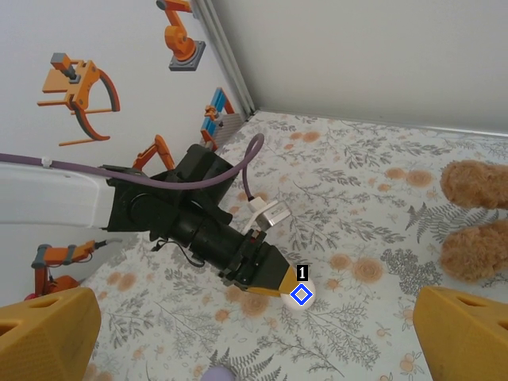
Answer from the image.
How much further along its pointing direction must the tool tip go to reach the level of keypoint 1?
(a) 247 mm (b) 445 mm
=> a
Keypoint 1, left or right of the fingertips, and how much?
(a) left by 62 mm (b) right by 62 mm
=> b
